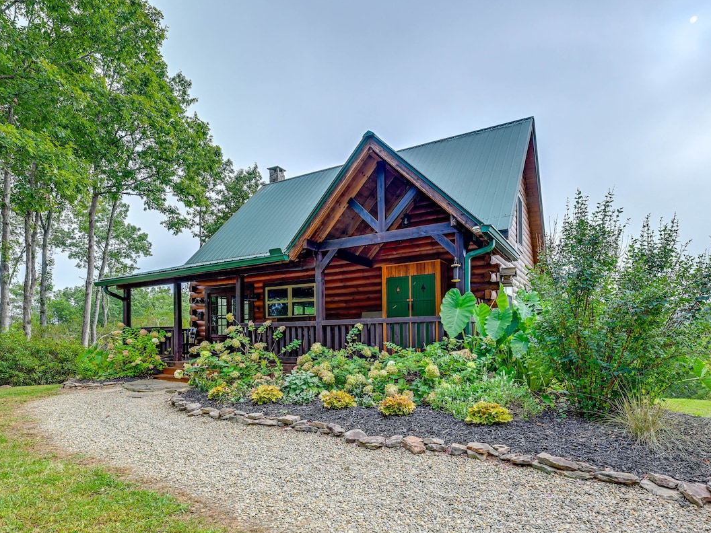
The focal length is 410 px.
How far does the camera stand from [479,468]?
142 inches

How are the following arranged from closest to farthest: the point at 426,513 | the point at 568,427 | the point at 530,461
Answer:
1. the point at 426,513
2. the point at 530,461
3. the point at 568,427

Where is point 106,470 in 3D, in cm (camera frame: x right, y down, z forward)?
(-228, 187, 360)

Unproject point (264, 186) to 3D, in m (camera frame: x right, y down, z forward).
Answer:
(-3.69, -3.26, 16.31)

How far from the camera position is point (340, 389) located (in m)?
6.10

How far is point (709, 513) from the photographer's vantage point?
112 inches

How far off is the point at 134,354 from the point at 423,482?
9125 mm

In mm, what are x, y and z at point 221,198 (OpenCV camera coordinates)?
(-7806, -3939, 23303)

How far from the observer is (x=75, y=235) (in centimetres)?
2858

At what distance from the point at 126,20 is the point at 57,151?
5.87 meters

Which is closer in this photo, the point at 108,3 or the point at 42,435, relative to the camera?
the point at 42,435

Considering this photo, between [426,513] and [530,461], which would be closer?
[426,513]

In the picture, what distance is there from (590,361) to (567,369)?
1.08ft

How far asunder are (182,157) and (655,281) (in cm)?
1744

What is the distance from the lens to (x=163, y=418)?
582 cm

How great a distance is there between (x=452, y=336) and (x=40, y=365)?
11345mm

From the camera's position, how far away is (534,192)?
41.5 feet

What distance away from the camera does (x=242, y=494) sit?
10.2 ft

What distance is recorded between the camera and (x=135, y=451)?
13.8ft

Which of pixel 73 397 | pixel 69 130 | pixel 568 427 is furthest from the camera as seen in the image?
pixel 69 130

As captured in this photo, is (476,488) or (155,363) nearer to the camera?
(476,488)

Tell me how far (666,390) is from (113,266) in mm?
33245

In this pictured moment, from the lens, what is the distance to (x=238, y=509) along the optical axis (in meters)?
2.88
